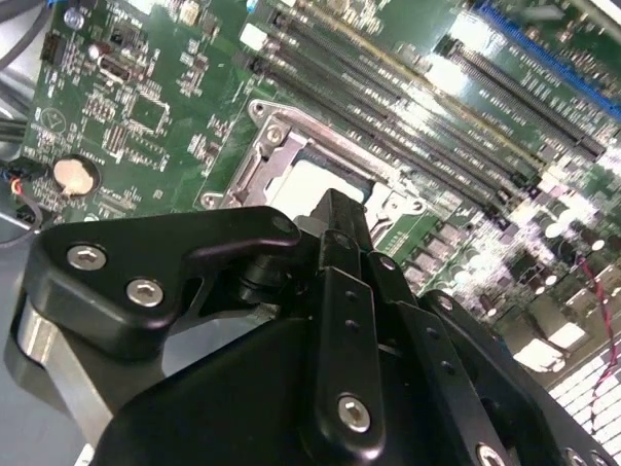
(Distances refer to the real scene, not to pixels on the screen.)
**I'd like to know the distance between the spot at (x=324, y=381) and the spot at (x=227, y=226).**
4.8 cm.

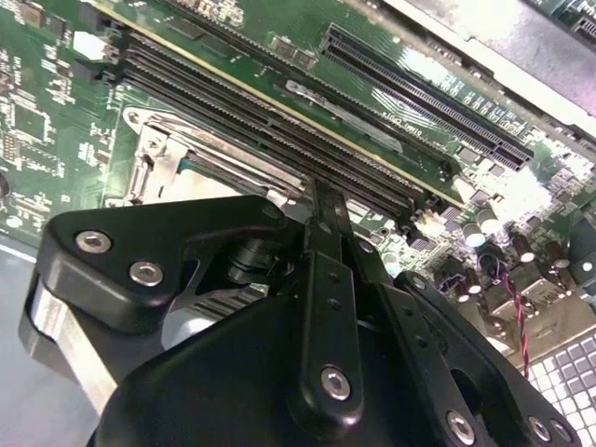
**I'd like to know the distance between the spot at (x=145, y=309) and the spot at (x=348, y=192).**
11.8 cm.

